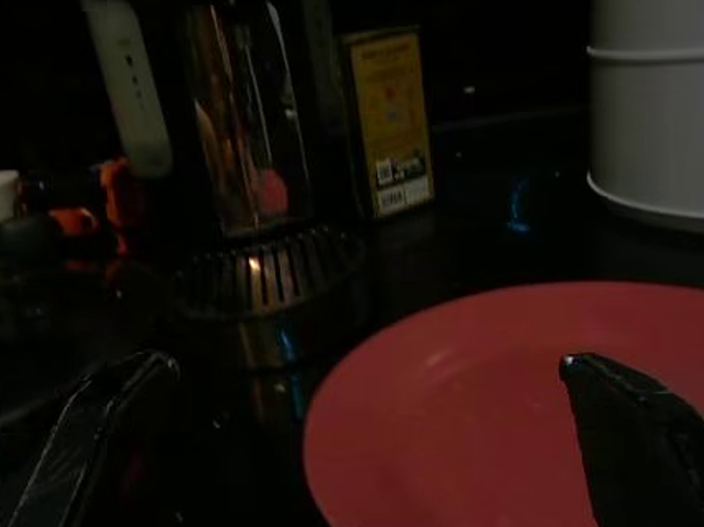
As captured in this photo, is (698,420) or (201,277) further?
(201,277)

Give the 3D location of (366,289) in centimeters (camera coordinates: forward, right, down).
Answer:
(40.2, 0.8, 1.5)

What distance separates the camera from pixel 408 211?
56.6 cm

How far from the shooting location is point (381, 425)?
0.270 meters

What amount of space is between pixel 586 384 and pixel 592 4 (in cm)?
43.7

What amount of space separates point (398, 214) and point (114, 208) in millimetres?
234

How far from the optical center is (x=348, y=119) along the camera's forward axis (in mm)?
524

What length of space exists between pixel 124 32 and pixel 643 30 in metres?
0.317

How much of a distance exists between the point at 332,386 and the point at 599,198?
321mm

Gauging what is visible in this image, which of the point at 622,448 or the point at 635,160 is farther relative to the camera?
the point at 635,160

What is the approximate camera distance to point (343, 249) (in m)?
0.417

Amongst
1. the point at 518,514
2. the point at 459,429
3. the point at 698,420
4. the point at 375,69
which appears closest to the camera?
the point at 698,420

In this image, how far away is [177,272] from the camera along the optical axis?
0.427 metres

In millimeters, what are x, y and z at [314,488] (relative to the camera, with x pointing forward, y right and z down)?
(222, -13, 75)

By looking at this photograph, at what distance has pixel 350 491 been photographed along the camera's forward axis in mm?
224

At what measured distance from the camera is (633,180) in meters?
0.461

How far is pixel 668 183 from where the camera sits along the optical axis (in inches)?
17.34

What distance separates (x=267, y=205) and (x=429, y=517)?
263 mm

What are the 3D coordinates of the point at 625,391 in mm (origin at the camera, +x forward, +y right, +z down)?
(90, 36, 17)

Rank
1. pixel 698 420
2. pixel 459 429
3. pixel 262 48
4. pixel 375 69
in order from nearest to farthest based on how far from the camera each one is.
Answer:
pixel 698 420
pixel 459 429
pixel 262 48
pixel 375 69

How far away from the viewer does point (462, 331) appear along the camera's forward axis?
33.2 centimetres

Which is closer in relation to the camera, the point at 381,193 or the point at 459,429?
the point at 459,429

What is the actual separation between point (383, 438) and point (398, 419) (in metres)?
0.017
